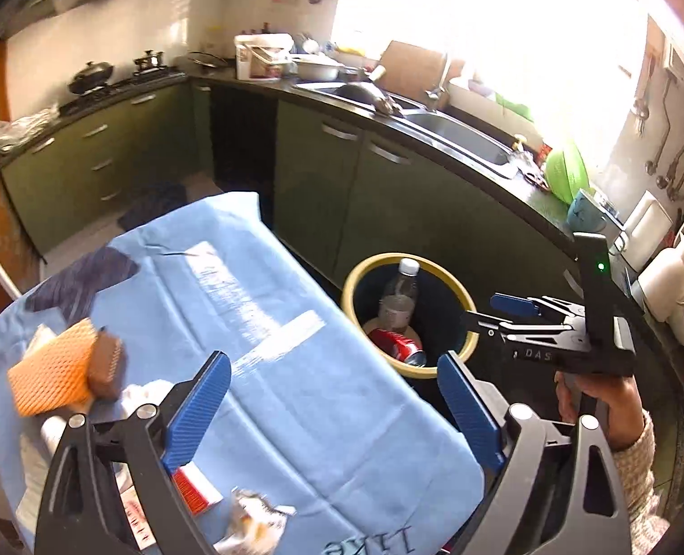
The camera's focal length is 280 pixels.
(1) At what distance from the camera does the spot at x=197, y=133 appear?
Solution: About 56.0 inches.
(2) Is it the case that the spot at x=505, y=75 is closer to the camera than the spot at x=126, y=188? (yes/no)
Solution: Yes.
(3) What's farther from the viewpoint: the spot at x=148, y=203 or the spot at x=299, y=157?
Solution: It would be the spot at x=148, y=203.
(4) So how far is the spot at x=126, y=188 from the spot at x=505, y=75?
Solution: Looks like 82.0 inches.
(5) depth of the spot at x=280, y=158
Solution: It's about 40.1 inches away.
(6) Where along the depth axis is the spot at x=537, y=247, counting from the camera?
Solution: 21.2 inches, roughly.
